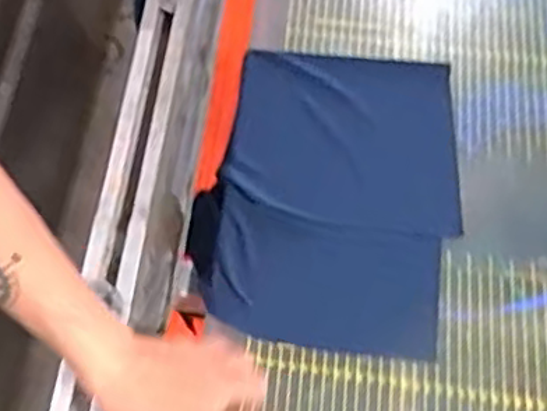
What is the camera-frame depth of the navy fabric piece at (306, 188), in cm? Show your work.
Edges: (324, 55), (324, 353)
Actual size across the view ≈ 30.2 cm
Apparent size = 353 - 55 = 298 px
Focal length ≈ 810 px
Distance = focal length · actual size / apparent size = 810 · 30.2 / 298 = 82.1 cm
